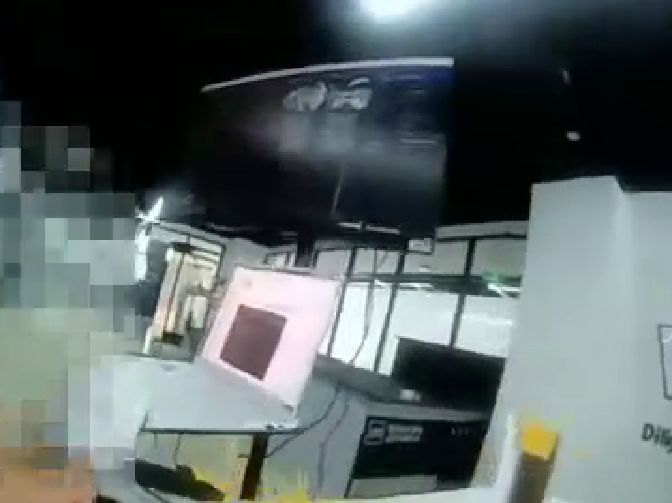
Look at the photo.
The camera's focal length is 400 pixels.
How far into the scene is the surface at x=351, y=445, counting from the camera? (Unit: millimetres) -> Somewhere near 2045 mm.
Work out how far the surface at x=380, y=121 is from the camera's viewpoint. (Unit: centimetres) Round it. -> Depth: 64 cm.
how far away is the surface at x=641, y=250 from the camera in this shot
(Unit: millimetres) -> About 2171 mm.
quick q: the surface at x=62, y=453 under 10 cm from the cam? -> no
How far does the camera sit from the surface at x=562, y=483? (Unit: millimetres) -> Maybe 2017 mm.
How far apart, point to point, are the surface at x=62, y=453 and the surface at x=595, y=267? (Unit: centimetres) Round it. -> About 300 cm.
